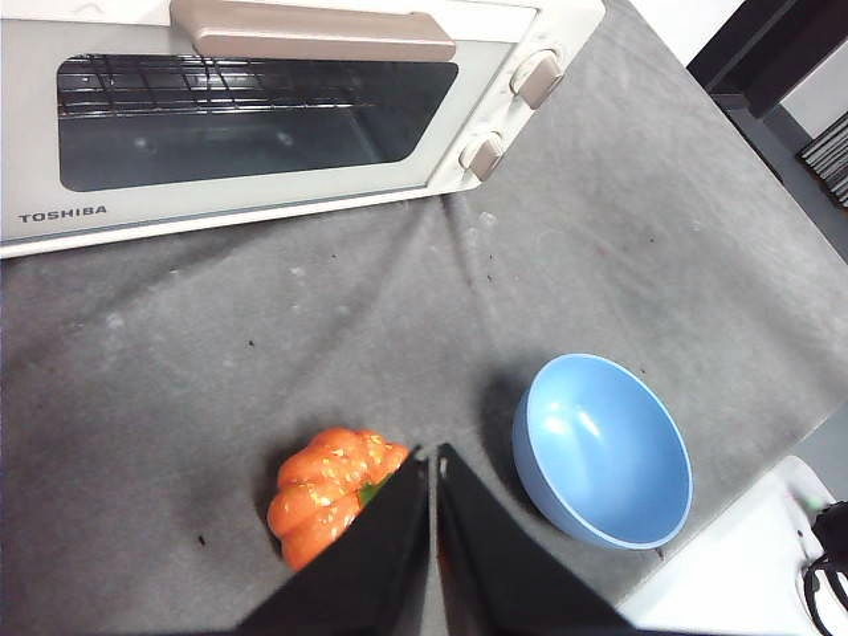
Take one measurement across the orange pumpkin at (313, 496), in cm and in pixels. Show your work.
Actual size ≈ 7.9 cm
Edge pixels: (276, 534), (377, 433)
Size in the image = √((377 − 276)² + (534 − 433)²) = 143 px
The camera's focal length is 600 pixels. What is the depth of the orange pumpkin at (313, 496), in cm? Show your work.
Distance from the camera = focal length × actual size ÷ size in the image = 600 × 7.9 ÷ 143 = 33.1 cm
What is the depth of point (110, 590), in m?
0.291
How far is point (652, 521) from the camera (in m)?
0.413
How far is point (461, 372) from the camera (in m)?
0.456
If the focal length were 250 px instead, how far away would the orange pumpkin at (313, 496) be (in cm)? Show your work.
Distance from the camera = focal length × actual size ÷ size in the image = 250 × 7.9 ÷ 143 = 13.8 cm
